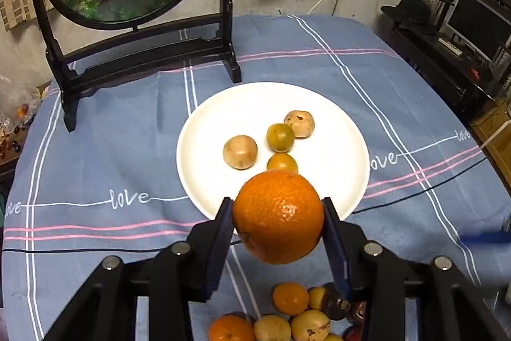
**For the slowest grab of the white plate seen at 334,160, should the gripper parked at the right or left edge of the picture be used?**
Left.

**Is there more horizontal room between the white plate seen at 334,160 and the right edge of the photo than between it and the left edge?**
No.

